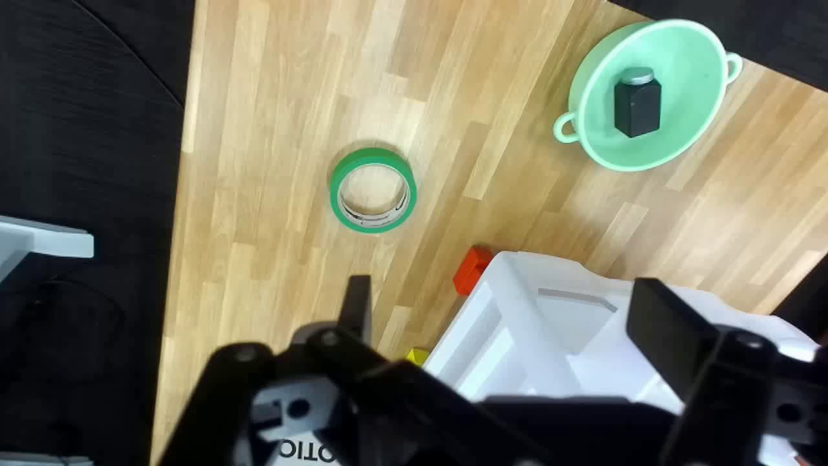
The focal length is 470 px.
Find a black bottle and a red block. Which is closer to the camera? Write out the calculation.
Black bottle: pixel (636, 89), depth: about 50.2 cm
Red block: pixel (479, 256), depth: about 62.5 cm
Compare the depths: 50.2 < 62.5
Closer to the camera: black bottle
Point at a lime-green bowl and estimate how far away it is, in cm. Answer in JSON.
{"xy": [671, 46], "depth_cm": 51.1}
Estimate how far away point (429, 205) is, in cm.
59.3
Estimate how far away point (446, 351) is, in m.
0.583
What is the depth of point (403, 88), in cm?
50.9
